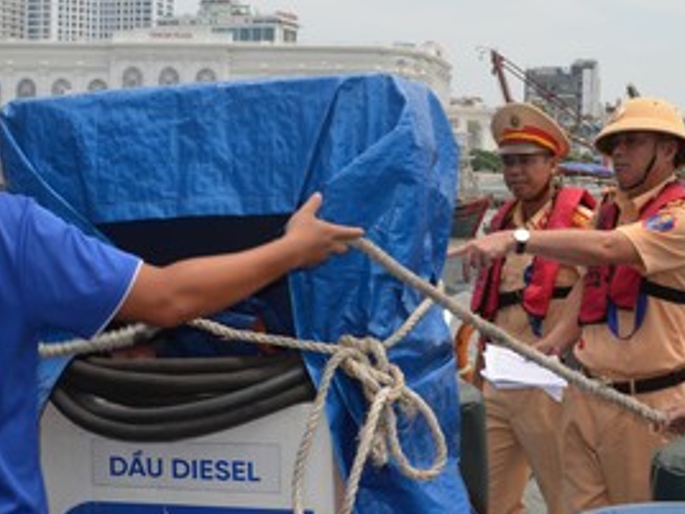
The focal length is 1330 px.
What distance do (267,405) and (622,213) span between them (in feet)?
9.16

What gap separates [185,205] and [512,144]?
3.87 meters

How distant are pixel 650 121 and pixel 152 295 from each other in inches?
119

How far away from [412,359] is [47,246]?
2.73 feet

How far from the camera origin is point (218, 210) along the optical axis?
272 centimetres

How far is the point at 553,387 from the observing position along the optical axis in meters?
5.04

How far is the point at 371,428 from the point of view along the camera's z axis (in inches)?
98.3

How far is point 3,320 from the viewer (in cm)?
237

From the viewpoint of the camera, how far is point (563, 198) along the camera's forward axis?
247 inches

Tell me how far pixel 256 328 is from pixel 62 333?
45 centimetres

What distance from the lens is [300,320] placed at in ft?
8.74

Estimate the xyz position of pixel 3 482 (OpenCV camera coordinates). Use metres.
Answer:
(-0.60, 0.40, 2.42)

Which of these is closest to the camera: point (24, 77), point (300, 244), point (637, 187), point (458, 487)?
point (300, 244)

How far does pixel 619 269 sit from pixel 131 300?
2875mm

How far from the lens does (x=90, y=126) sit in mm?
2806

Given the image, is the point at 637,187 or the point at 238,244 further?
the point at 637,187

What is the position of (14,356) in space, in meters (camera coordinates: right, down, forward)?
(-0.58, 0.18, 2.41)

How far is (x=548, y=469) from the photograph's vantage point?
5.35m

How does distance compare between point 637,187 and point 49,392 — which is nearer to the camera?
point 49,392

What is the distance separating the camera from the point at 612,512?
106 inches

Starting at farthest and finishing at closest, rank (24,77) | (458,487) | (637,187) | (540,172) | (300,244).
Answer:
(24,77) → (540,172) → (637,187) → (458,487) → (300,244)

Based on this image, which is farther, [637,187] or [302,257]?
[637,187]

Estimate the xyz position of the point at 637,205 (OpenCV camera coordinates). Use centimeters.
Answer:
(111, -19, 496)
